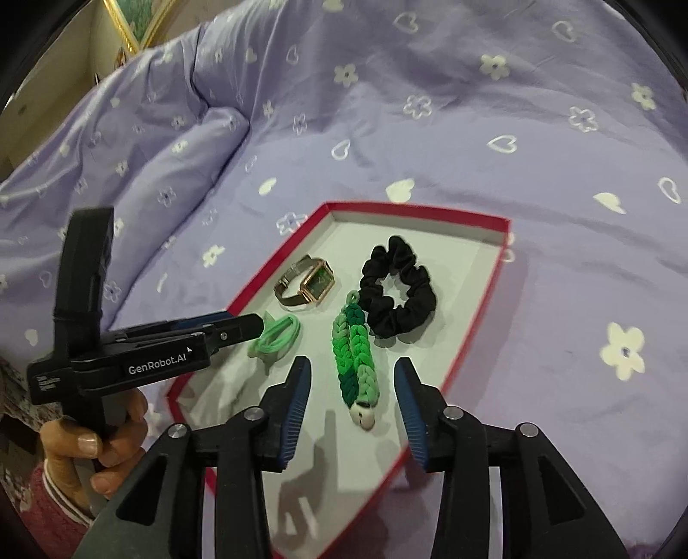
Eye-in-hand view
How far into the scene is the shallow red-rimmed box lid located at x=340, y=466, counting from the camera, in centimetres? Leave out the unit.

14.2

Width across the black scrunchie located at x=388, y=321, please. Give it in centimetres. Leave out the unit.

5.6

Where along the depth axis is the black scrunchie located at x=388, y=321, counting from the camera, in centimetres? Leave out the unit.

18.2

